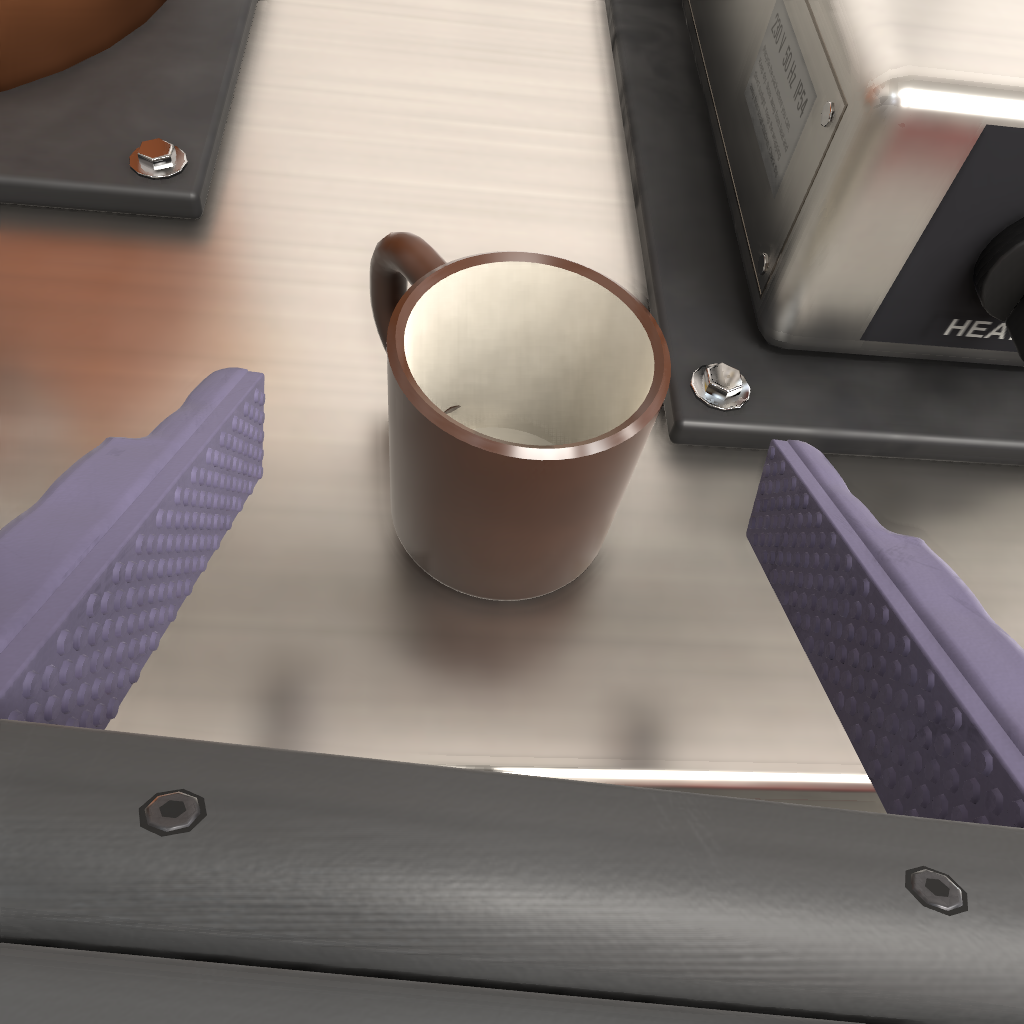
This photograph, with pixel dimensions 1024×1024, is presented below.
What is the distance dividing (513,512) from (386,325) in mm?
89

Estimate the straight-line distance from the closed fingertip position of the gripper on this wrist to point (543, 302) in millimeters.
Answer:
63

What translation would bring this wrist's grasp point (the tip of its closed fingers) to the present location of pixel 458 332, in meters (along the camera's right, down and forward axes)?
(-0.015, -0.036, 0.047)

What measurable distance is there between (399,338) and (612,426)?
7.0 centimetres

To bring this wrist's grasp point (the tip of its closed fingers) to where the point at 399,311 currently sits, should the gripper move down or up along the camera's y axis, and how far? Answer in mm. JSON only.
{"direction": "up", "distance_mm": 35}

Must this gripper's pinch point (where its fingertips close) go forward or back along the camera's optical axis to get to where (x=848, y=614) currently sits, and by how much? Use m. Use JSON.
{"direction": "back", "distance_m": 0.052}

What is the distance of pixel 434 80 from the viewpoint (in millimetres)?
407

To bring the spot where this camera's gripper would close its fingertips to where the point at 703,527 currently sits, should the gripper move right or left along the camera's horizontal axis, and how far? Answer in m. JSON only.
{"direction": "right", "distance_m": 0.058}

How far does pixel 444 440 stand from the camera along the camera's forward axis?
210mm

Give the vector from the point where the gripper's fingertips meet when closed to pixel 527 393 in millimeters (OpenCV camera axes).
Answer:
(4, -23, 72)

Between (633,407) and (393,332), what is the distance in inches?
2.56

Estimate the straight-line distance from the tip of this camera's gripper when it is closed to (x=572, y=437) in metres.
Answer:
0.079

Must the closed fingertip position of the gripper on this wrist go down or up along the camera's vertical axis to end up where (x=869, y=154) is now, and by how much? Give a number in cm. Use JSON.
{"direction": "up", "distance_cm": 8.3}

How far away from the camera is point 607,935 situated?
65 mm

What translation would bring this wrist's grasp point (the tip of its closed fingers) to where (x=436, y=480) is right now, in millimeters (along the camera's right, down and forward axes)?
(-18, 5, 16)

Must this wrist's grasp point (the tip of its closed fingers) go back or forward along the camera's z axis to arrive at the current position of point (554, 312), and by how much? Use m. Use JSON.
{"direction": "forward", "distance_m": 0.046}

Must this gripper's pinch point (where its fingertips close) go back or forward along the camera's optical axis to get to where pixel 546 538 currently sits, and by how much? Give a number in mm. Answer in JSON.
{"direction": "forward", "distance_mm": 27}

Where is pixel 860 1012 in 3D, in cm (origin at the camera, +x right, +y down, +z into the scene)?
(2.4, 3.4, 6.4)

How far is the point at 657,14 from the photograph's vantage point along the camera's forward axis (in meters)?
0.438

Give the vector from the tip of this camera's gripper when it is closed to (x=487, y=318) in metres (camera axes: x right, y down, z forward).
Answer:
(-0.007, -0.040, 0.048)
